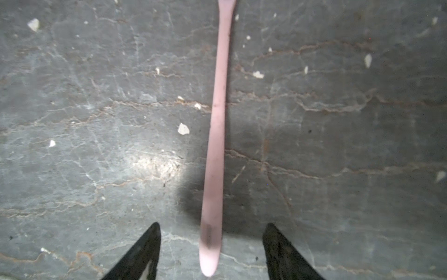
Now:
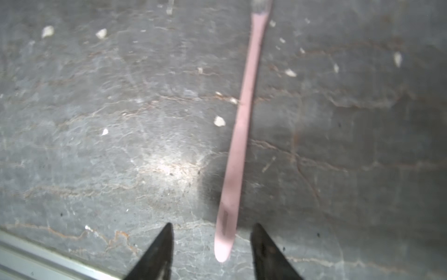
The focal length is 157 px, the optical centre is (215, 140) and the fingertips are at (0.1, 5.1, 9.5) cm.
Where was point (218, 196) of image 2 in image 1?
[187, 209]
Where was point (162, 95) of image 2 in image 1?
[115, 100]
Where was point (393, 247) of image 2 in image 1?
[360, 250]
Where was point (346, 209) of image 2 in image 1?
[317, 216]
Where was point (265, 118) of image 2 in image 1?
[233, 125]
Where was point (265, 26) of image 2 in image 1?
[233, 15]
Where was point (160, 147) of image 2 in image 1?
[119, 159]
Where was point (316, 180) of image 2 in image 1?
[287, 188]
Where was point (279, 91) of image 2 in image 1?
[246, 95]
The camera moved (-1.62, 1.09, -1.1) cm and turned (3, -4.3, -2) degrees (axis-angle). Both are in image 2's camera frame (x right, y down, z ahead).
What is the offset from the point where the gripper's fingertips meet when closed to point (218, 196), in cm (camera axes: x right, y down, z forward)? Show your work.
Same point in image 1: (187, 209)
Lens distortion: small
Corrected for the turn = (187, 209) rotated by (-3, 4.3, 2) degrees = (196, 217)
Shift in x = 196 - 218 = -22 px
Pixels from centre = 196 - 215 = -19 px
Depth = (focal length · move right - pixels from centre · move ahead) / shift = (157 · (-1.62) - (-19) · (-1.1)) / (-22) = (-254.34 - 20.9) / (-22) = -275.24 / (-22) = 12.5 cm
Right of the camera ≈ 0.2 cm
Down from the camera ≈ 4.2 cm
Offset = (right, down, depth) - fingertips = (0.2, 4.2, 12.5) - (0.1, 5.1, 9.5) = (0.1, -0.9, 3.0) cm
Between the fingers? no
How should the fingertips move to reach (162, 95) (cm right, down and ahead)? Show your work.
Same point in image 1: (115, 100)
Lens distortion: small
Corrected for the turn = (115, 100) rotated by (-3, 4.3, 2) degrees = (133, 107)
Shift in x = 133 - 162 = -29 px
Pixels from centre = 133 - 215 = -82 px
Depth = (focal length · move right - pixels from centre · move ahead) / shift = (157 · (-1.62) - (-82) · (-1.1)) / (-29) = (-254.34 - 90.2) / (-29) = -344.54 / (-29) = 11.9 cm
Right of the camera ≈ -4.0 cm
Down from the camera ≈ -3.2 cm
Offset = (right, down, depth) - fingertips = (-4.0, -3.2, 11.9) - (0.1, 5.1, 9.5) = (-4.1, -8.3, 2.4) cm
Between the fingers? no
